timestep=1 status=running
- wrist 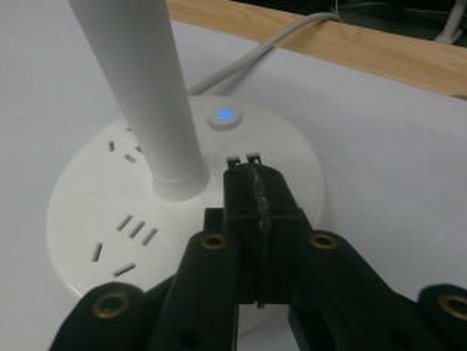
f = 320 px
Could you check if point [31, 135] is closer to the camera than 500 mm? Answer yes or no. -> yes
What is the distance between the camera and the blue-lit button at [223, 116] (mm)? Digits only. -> 151
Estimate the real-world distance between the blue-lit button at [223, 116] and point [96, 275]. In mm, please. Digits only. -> 87
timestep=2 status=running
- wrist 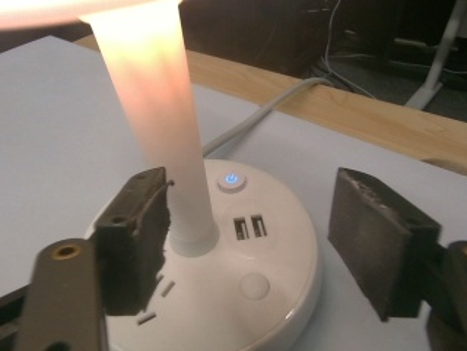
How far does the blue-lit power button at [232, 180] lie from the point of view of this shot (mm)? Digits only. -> 176
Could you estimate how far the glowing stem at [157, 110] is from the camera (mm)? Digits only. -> 94
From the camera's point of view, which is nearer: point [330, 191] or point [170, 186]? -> point [170, 186]
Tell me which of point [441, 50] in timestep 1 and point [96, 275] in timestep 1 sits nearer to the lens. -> point [96, 275] in timestep 1
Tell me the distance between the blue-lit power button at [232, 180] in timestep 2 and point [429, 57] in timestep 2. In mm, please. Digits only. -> 1799
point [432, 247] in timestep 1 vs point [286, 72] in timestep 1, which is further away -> point [286, 72] in timestep 1
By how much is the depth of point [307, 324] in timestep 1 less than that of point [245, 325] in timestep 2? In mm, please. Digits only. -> 52
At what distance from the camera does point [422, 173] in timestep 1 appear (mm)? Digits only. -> 160
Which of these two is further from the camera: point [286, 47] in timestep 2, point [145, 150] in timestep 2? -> point [286, 47] in timestep 2
